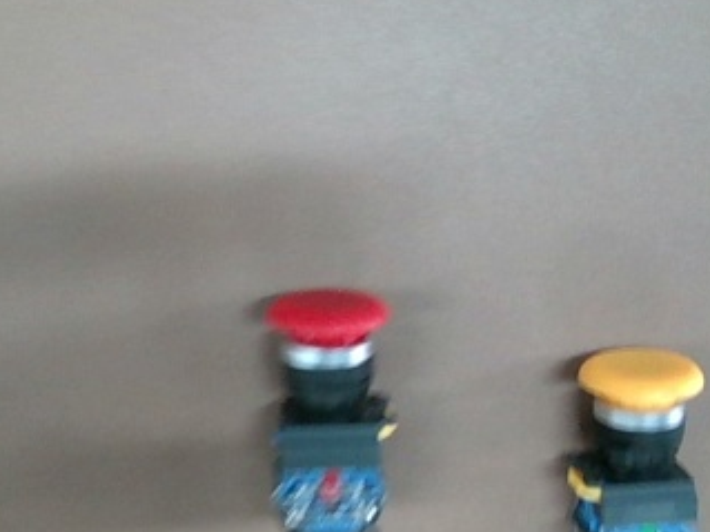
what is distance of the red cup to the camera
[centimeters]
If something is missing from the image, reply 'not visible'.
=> not visible
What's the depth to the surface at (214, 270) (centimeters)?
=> 28.4
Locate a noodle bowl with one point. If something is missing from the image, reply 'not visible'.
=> not visible
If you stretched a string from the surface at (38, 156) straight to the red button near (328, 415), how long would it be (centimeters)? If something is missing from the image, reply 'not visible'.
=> 12.3
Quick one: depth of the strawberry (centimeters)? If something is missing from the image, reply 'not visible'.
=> not visible
